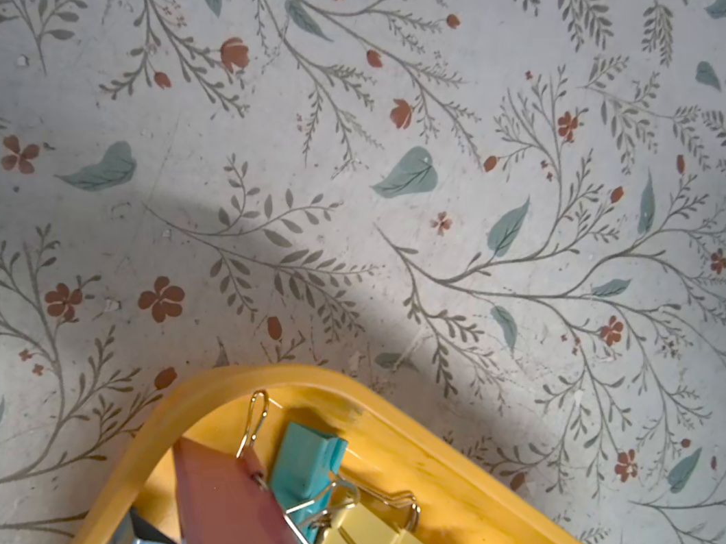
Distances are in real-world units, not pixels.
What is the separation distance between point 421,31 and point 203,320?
5.99 inches

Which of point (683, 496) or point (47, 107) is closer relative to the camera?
point (47, 107)

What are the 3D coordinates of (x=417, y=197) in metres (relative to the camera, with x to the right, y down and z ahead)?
(0.021, -0.030, 0.226)

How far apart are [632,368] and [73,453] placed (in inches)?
11.58

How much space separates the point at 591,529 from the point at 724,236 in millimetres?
179

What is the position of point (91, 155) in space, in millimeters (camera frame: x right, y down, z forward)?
(-98, -40, 153)

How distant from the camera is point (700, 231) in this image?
32.5 centimetres

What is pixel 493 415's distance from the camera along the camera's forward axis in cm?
25.1

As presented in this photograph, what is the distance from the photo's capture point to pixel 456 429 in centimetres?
24.0

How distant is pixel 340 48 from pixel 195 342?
12.9 centimetres

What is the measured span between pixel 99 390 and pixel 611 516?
0.291 meters

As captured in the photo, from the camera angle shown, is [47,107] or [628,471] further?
[628,471]

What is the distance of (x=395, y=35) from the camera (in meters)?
0.219

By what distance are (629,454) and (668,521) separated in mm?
58

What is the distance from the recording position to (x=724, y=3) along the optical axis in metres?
0.327

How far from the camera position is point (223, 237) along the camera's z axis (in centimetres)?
17.9

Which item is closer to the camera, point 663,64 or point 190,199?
point 190,199

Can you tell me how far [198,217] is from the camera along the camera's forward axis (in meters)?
0.174

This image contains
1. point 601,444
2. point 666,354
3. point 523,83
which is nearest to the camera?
point 523,83

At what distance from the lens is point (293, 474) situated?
6.97 inches

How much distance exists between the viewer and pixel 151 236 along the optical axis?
0.164 meters

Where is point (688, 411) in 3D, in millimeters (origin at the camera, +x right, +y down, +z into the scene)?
(186, 81, 327)

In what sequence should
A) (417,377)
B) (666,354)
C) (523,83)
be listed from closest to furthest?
(417,377), (523,83), (666,354)
